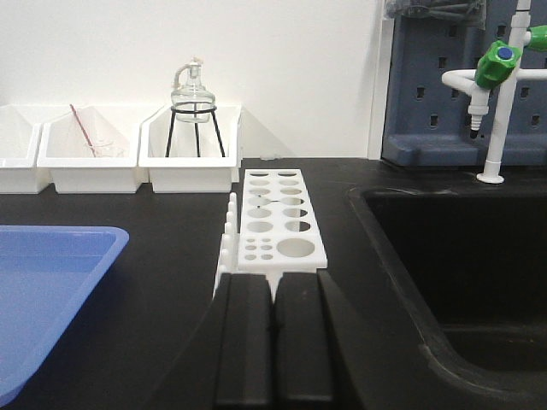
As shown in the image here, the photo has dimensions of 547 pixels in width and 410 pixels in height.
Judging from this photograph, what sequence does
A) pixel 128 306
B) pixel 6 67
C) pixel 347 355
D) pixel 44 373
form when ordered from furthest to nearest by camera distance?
pixel 6 67 → pixel 128 306 → pixel 44 373 → pixel 347 355

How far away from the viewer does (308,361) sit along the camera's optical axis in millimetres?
82

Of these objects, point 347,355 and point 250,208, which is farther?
point 250,208

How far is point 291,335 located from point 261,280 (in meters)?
0.02

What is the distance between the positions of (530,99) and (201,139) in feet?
2.16

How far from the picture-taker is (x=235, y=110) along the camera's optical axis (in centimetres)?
84.7

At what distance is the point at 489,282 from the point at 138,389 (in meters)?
0.66

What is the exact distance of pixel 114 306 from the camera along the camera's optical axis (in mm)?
427

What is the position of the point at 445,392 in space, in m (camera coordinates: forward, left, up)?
(0.328, -0.130, -0.152)

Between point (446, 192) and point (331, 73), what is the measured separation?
32.6 cm

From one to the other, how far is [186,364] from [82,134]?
80.6cm

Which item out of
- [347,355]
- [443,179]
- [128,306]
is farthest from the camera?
[443,179]

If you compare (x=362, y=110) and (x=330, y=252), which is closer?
(x=330, y=252)

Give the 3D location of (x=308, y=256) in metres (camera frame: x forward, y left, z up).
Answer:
(0.331, -0.027, -0.050)

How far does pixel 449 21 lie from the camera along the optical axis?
0.80m

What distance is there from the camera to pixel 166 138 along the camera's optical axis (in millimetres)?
781

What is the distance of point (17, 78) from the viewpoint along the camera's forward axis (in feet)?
2.77

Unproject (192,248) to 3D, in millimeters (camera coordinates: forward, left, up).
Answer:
(538, 104, -70)

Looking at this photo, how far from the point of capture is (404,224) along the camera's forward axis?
2.392ft

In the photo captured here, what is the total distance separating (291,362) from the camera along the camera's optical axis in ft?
0.27

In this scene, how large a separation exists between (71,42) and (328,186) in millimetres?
565

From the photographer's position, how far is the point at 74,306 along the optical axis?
373 millimetres

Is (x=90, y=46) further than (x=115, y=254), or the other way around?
(x=90, y=46)
